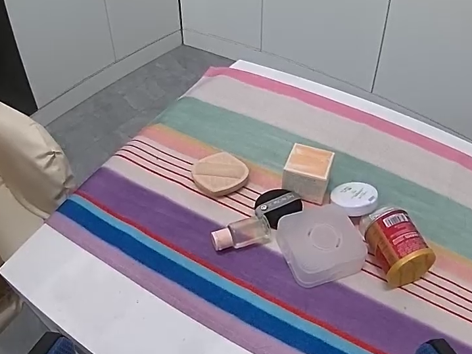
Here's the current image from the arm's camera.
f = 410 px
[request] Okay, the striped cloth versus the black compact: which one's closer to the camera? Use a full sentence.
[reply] Of the black compact and the striped cloth, the one nearer the lens is the striped cloth.
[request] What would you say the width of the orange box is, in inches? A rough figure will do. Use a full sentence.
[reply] The estimated width of the orange box is 2 inches.
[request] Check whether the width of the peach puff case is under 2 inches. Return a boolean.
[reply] False
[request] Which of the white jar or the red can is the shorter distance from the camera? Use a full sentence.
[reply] Looking at the white jar and the red can, the camera sits closer to the red can.
